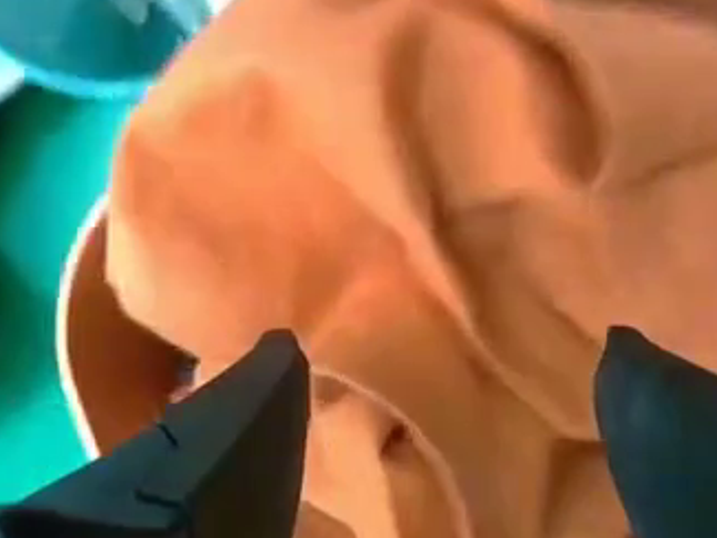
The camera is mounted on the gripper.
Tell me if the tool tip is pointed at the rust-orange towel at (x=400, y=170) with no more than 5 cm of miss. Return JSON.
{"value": true}
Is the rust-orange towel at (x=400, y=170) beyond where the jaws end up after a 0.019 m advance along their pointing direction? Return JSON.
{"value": true}
